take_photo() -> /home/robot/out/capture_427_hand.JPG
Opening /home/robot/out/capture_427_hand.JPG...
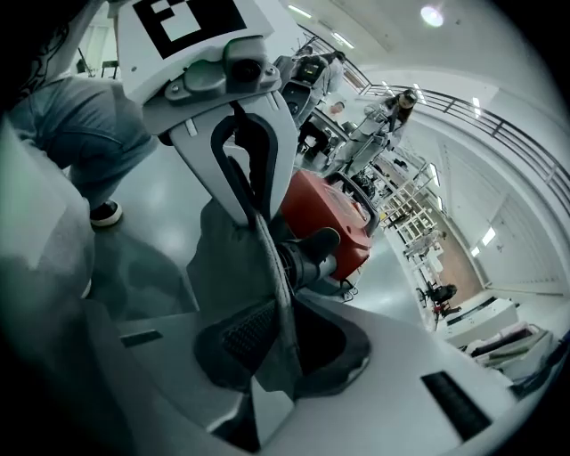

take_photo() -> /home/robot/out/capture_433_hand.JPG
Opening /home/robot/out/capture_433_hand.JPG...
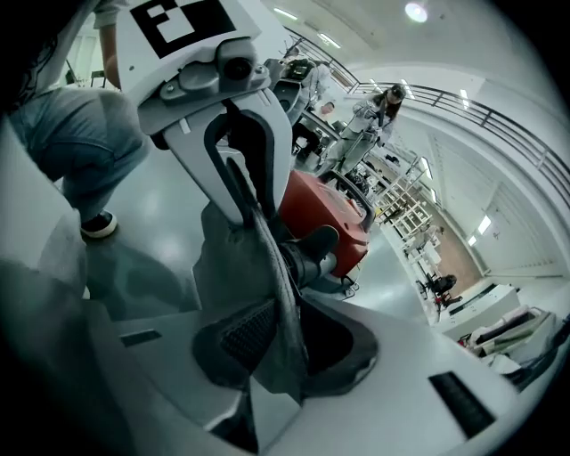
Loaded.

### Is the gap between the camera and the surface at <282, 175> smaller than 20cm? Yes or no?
Yes

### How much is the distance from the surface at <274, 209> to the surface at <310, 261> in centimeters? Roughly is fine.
Close to 8cm.

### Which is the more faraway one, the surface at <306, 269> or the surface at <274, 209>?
The surface at <306, 269> is the farther one.

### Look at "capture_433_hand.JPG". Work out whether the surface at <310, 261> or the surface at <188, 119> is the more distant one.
The surface at <310, 261> lies farther out.

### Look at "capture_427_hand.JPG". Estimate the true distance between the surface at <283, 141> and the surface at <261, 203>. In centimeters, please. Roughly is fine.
Around 5cm.

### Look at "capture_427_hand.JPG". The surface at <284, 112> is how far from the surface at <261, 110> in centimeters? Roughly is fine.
About 2cm apart.

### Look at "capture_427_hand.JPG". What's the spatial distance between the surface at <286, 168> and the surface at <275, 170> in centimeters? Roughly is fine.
My estimate is 1cm.

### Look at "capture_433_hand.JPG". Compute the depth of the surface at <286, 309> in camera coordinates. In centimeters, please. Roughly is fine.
Close to 9cm.

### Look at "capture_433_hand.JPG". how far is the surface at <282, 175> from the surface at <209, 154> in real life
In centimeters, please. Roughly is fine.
~6cm

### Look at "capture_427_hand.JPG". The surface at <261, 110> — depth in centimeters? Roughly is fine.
Looks like 8cm.

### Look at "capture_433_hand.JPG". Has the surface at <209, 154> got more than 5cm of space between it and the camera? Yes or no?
Yes

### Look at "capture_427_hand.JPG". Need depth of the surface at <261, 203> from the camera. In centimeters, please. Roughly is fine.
I'd estimate 11cm.

